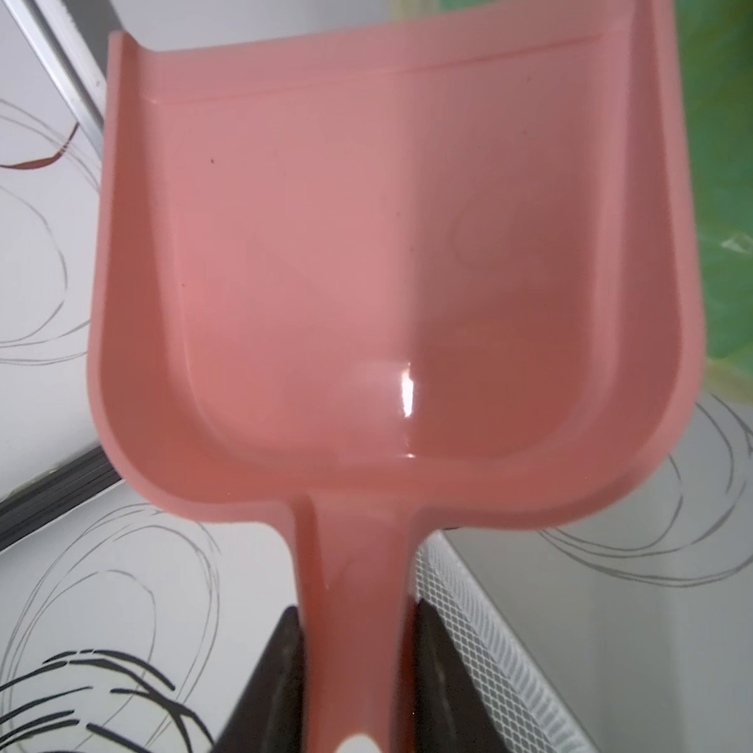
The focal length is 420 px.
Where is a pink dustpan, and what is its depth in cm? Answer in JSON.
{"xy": [397, 338], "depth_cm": 11.7}
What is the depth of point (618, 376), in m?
0.102
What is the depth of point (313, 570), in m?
0.088
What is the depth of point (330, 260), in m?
0.117
